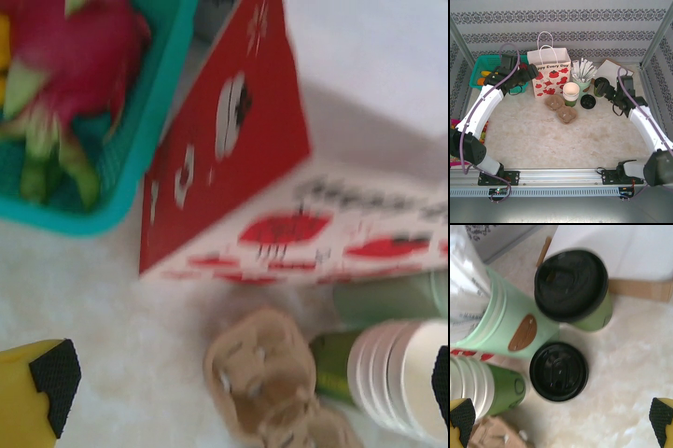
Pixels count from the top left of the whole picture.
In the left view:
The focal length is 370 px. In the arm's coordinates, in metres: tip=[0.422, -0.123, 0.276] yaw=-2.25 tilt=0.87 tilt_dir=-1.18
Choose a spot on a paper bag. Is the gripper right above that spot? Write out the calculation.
Paper bag: pixel (380, 84)
Going straight down, the gripper lands at: (104, 340)
Error right in the picture ≈ 0.129 m
Error up in the picture ≈ 0.170 m
Picture right, in the arm's axes = (cos(yaw), sin(yaw)) = (cos(-2.25), sin(-2.25)) = (-0.628, -0.778)
Picture up, in the arm's axes = (-sin(yaw), cos(yaw)) = (0.778, -0.628)
Move = error right × picture right + error up × picture up = 0.129 × (-0.628, -0.778) + 0.170 × (0.778, -0.628) = (0.051, -0.207) m
Target = tip + move = (0.422, -0.123) + (0.051, -0.207) = (0.473, -0.330) m
Length of the move = √(0.051² + (-0.207)²) = 0.213 m
Lined up (within 0.02 m)? 0.213 ≥ 0.02, so no
